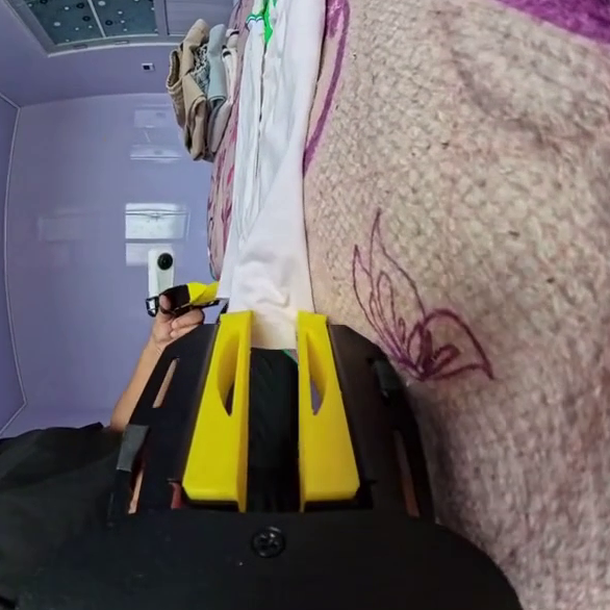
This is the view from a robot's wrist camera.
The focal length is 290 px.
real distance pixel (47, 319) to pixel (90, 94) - 7.2 feet
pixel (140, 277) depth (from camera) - 7.9 feet
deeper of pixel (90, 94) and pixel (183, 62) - pixel (90, 94)
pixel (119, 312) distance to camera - 7.9 feet
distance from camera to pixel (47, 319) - 7.1 feet
